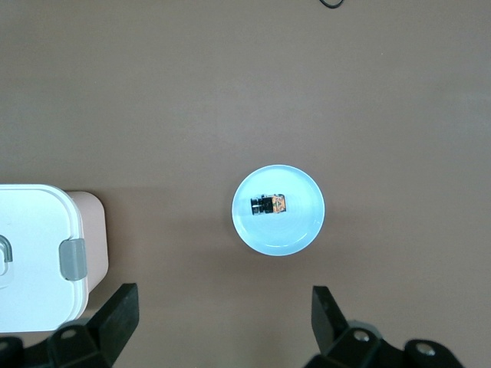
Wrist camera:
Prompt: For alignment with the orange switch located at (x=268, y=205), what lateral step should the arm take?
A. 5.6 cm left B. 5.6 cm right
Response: B. 5.6 cm right

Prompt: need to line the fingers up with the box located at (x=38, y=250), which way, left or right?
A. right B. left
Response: B. left

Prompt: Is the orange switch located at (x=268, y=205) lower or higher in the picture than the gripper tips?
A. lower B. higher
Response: B. higher

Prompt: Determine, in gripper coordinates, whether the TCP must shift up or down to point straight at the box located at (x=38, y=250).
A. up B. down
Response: B. down

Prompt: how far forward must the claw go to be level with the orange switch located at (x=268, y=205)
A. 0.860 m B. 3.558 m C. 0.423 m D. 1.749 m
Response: C. 0.423 m

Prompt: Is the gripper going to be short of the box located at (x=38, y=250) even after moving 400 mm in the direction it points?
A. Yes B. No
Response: B. No

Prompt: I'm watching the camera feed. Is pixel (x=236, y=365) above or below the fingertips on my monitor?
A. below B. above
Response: A. below

